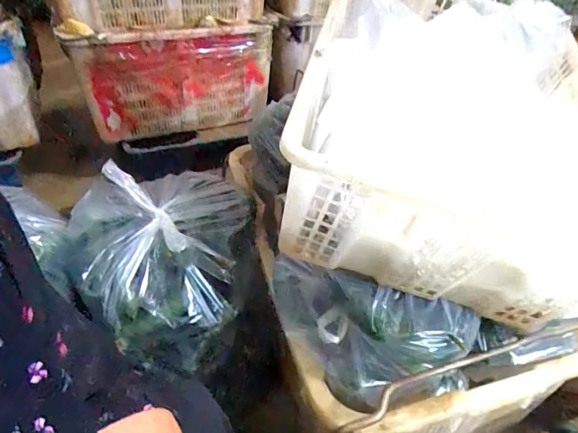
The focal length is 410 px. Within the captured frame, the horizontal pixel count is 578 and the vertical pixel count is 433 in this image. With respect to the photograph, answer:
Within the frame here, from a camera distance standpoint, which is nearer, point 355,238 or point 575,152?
point 355,238

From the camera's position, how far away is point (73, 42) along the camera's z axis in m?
1.086

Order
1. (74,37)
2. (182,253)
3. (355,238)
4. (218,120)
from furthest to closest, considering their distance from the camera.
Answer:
1. (218,120)
2. (74,37)
3. (182,253)
4. (355,238)

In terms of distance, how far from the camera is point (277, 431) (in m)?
0.647

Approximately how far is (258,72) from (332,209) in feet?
3.600

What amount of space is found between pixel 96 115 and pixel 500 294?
48.96 inches

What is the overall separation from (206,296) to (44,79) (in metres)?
1.091

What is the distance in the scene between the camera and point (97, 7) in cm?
104.9

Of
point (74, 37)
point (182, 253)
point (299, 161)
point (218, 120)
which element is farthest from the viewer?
point (218, 120)

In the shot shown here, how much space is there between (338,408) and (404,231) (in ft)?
0.804

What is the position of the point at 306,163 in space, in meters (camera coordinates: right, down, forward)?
(0.013, -0.040, 0.309)

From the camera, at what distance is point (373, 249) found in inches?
15.99

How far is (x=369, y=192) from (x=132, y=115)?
1155mm

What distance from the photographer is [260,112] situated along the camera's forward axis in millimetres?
1542

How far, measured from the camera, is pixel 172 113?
1.307 metres

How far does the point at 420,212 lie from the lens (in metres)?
0.338

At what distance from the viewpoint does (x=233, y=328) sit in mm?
620

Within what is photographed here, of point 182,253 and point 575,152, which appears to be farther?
point 575,152

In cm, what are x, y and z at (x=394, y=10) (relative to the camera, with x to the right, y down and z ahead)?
(13.2, -25.8, 50.9)

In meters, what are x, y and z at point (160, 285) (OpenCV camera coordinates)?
(-0.187, 0.100, 0.593)

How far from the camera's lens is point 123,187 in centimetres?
65.5

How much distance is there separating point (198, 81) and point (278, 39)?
12.70 inches

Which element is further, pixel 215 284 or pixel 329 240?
pixel 215 284
